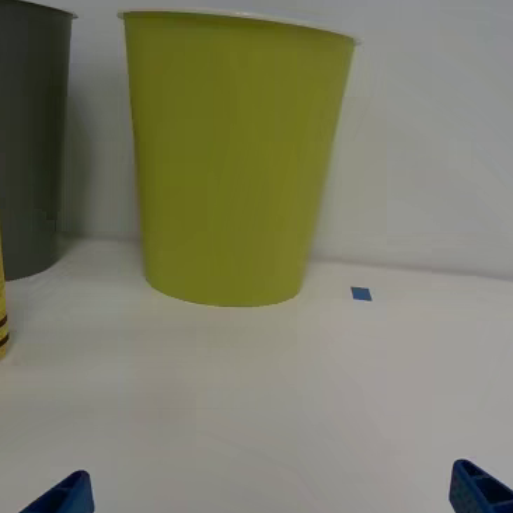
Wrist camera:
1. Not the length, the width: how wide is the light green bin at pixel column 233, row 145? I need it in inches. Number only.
6.5
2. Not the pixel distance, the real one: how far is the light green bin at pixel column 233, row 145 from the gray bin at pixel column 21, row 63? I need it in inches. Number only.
7.1
